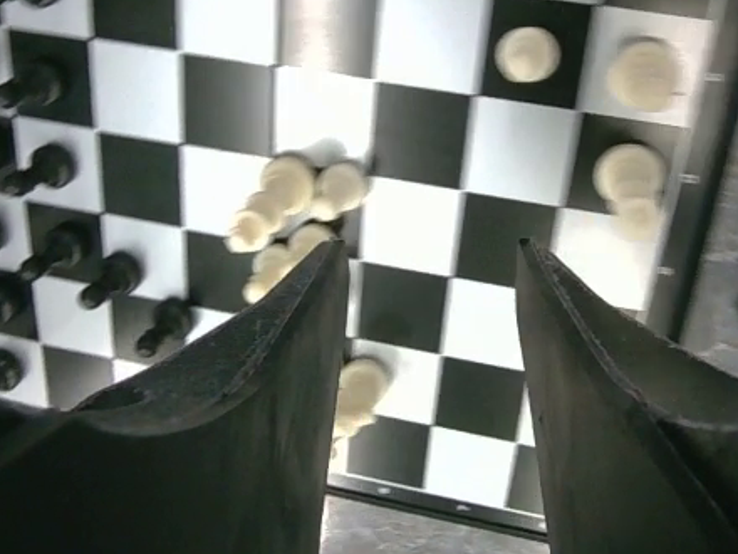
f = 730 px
From the cream-white pawn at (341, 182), is the gripper toward the right or left edge of the image?
right

With a forward move of 5 cm, do the fingertips end up beyond where they'd be level with the cream-white pawn?
nope

